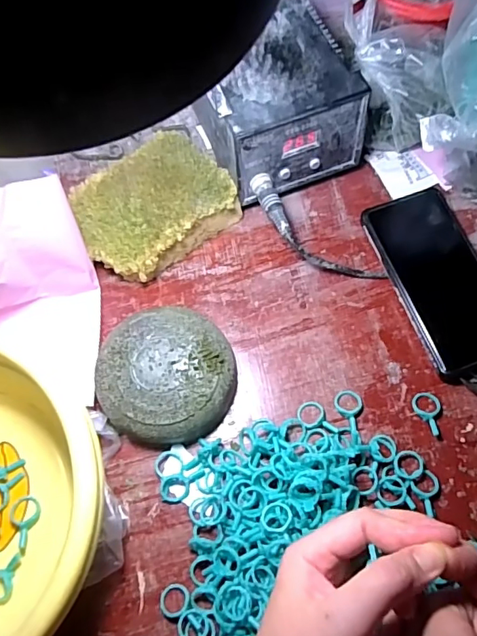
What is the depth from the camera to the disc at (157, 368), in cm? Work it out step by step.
Opposite edges: (94, 376), (237, 376)
True size parallel to the image plane ≈ 11.1 cm
Apparent size = 237 - 94 = 143 px
Focal length ≈ 500 px
Depth = focal length · true size / apparent size = 500 · 11.1 / 143 = 38.8 cm
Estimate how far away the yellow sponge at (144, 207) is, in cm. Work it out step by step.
Opposite edges: (92, 259), (227, 170)
True size parallel to the image plane ≈ 13.9 cm
Apparent size = √((227 - 92)² + (259 - 170)²) = 162 px
Depth = focal length · true size / apparent size = 500 · 13.9 / 162 = 42.9 cm
